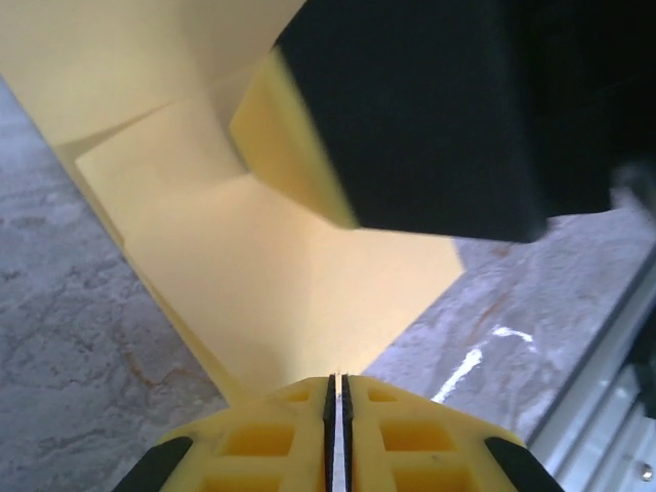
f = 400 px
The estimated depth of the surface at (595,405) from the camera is 21.3 cm.
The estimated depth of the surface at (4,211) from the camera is 7.8 cm.
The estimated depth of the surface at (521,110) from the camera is 5.9 cm.
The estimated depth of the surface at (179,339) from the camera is 9.7 cm.
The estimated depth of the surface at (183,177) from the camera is 9.7 cm.
